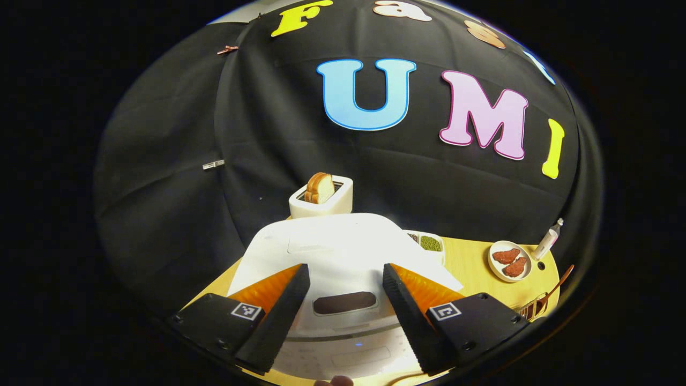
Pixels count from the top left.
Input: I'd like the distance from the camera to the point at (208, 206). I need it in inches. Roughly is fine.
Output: ~25in
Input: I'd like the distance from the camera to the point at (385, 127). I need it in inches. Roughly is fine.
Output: ~19in
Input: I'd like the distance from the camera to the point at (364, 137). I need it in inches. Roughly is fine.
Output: ~20in
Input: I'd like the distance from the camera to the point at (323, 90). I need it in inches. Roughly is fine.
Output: ~18in
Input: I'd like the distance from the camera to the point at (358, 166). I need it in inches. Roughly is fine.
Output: ~22in
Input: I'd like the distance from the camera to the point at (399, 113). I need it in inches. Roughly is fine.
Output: ~17in
